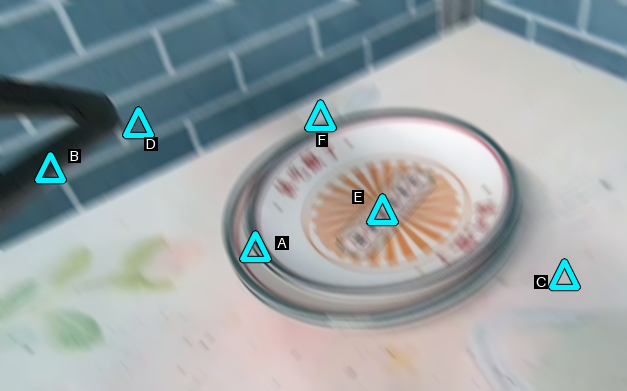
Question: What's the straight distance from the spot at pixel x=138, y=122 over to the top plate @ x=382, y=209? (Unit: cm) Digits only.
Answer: 27.9

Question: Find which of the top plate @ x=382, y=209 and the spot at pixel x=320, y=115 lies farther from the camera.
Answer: spot at pixel x=320, y=115

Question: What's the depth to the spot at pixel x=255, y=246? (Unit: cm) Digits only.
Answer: 34.1

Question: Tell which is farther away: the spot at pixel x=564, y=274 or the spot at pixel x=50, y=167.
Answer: spot at pixel x=564, y=274

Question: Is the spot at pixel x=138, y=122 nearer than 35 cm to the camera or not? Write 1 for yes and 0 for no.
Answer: 0

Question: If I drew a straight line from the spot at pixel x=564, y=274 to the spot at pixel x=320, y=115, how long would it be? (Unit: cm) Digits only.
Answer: 27.5

